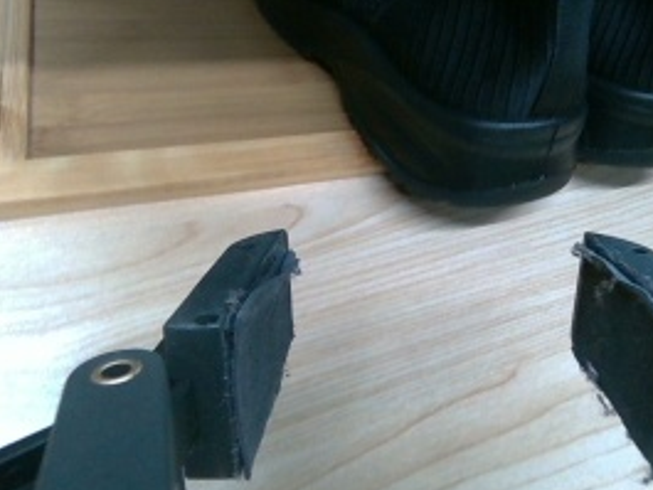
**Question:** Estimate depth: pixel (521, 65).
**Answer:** about 176 millimeters

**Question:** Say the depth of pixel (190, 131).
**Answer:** about 238 millimeters

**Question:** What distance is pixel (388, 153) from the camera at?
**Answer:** about 222 millimeters

